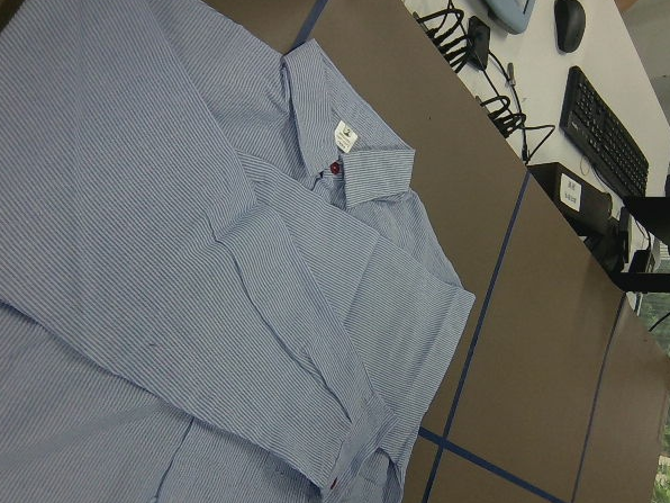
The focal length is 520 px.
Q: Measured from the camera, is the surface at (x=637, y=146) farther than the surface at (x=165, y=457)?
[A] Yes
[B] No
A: [A] Yes
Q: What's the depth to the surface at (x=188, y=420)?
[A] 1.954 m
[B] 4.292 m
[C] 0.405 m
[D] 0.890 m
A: [C] 0.405 m
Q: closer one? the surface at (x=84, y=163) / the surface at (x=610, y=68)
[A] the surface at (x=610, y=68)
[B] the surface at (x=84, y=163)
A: [B] the surface at (x=84, y=163)
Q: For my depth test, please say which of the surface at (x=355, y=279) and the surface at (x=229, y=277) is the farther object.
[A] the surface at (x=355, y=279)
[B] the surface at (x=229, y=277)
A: [A] the surface at (x=355, y=279)
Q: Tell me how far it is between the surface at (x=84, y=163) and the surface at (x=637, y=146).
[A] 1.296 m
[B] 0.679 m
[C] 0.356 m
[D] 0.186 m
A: [A] 1.296 m
